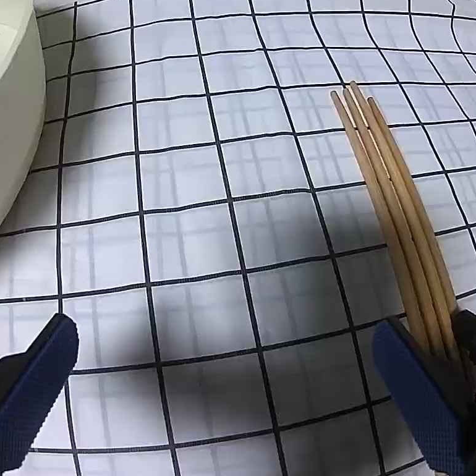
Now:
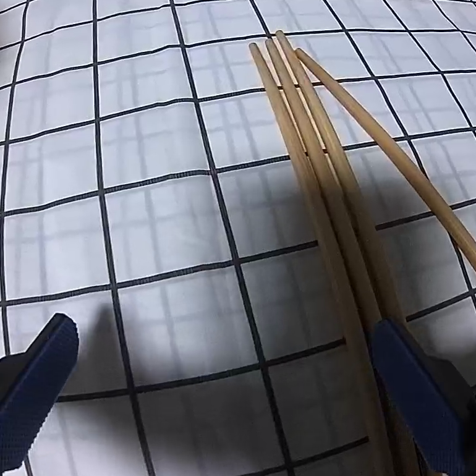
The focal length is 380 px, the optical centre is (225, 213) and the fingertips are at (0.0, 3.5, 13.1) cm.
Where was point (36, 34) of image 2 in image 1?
[146, 60]
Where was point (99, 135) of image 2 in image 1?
[221, 155]
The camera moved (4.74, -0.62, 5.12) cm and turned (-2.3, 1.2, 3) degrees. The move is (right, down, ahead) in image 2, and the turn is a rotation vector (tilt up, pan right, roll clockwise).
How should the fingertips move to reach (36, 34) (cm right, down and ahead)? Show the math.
In image 1: (146, 60)
Lens distortion: too large to triangulate
Depth ≈ 19.0 cm
Right of the camera ≈ -11.4 cm
Down from the camera ≈ -10.7 cm
From the fingertips = (right, down, depth) − fingertips = (-11.4, -10.7, 19.0) − (0.0, 3.5, 13.1) = (-11.4, -14.2, 5.9) cm
If I closed now, would that point be between the fingertips? no
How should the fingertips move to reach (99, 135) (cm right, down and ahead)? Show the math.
In image 1: (221, 155)
Lens distortion: small
Corrected for the turn = (221, 155) rotated by (2.3, -1.2, -3) degrees = (210, 140)
Parallax in x = 210 − 99 = 111 px
Pixels from centre = 210 − 225 = -15 px
Depth = (focal length × move right − pixels from centre × move ahead) / parallax = (380 × 4.74 − (-15) × 5.12) / 111 = (1801.2 − (-76.8)) / 111 = 1878 / 111 = 16.9 cm
Right of the camera ≈ -6.0 cm
Down from the camera ≈ -3.7 cm
From the fingertips = (right, down, depth) − fingertips = (-6.0, -3.7, 16.9) − (0.0, 3.5, 13.1) = (-6.0, -7.2, 3.8) cm
If I closed now, would that point be between the fingertips? no
